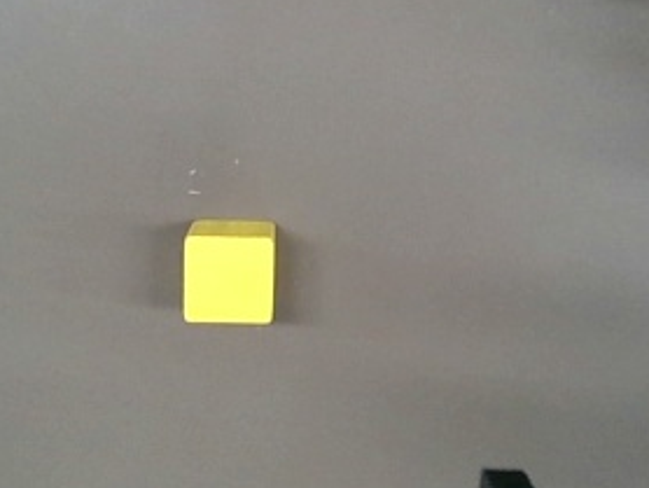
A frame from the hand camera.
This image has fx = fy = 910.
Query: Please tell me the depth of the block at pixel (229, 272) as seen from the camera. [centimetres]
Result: 50.2 cm.
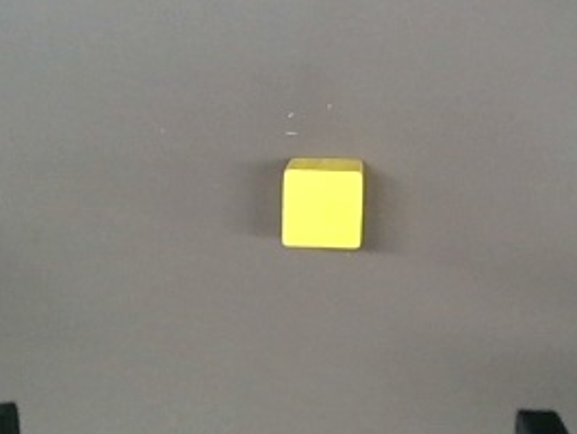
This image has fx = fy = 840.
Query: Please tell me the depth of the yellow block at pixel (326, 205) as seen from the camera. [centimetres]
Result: 52.8 cm.
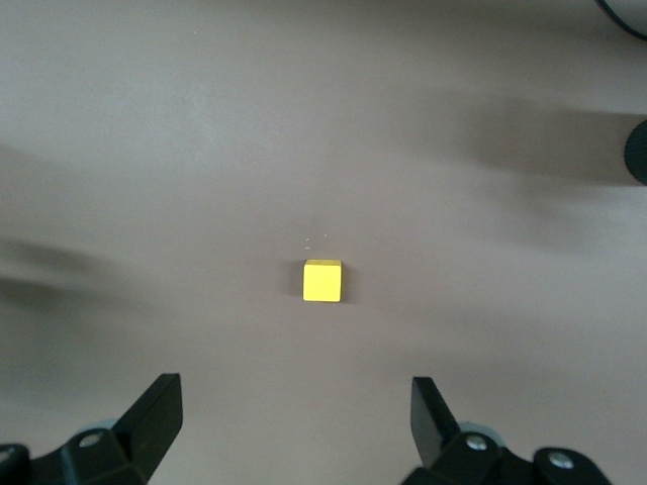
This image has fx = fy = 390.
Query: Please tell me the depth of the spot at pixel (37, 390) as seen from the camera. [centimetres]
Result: 62.2 cm.
